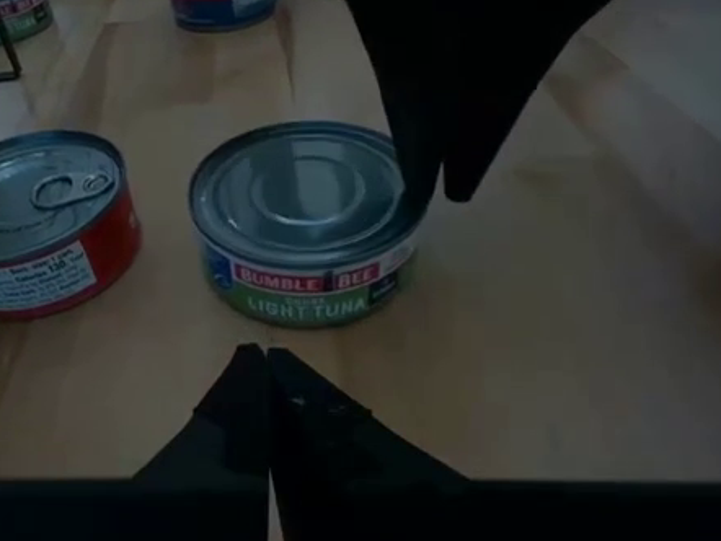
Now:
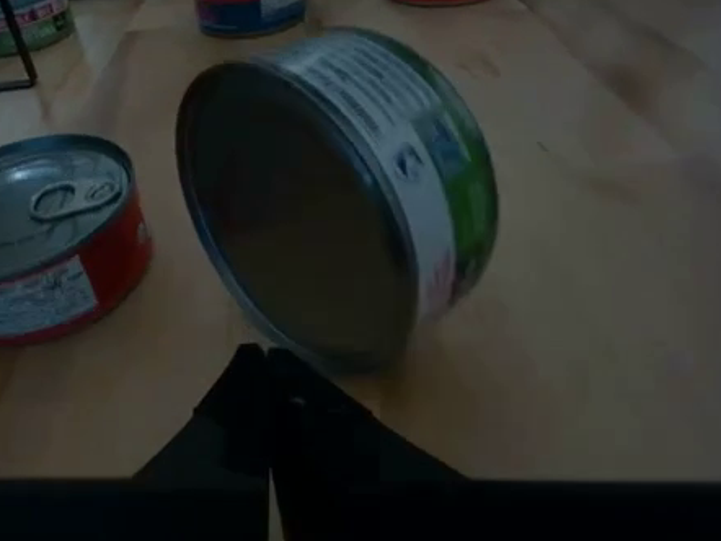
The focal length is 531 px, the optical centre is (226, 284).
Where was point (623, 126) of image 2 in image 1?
[553, 120]
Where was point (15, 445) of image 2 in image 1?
[31, 402]
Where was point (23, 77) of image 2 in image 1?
[7, 69]
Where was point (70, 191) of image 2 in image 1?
[68, 182]
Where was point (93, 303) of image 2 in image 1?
[93, 281]
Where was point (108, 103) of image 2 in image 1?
[92, 95]
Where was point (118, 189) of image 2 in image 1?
[111, 180]
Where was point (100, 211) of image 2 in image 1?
[97, 199]
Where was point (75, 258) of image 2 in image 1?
[77, 242]
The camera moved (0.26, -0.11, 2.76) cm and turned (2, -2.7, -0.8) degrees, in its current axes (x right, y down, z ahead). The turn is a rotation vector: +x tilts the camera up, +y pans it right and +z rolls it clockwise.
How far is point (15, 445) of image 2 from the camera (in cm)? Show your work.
Match in image 1: (31, 402)
Lens distortion: small
With the camera's turn undone = (31, 402) rotated by (-2, 2.7, 0.8) degrees = (56, 417)
Shift in x = 56 − 15 = 41 px
Pixels from centre = 56 − 226 = -170 px
Depth = (focal length × move right − pixels from centre × move ahead) / shift = (531 × 0.26 − (-170) × 2.76) / 41 = (138.06 − (-469.2)) / 41 = 607.26 / 41 = 14.8 cm
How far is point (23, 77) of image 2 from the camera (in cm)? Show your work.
Match in image 1: (7, 69)
Lens distortion: small
With the camera's turn undone = (7, 69) rotated by (-2, 2.7, 0.8) degrees = (41, 91)
Shift in x = 41 − 23 = 18 px
Pixels from centre = 41 − 226 = -185 px
Depth = (focal length × move right − pixels from centre × move ahead) / shift = (531 × 0.26 − (-185) × 2.76) / 18 = (138.06 − (-510.6)) / 18 = 648.66 / 18 = 36.0 cm
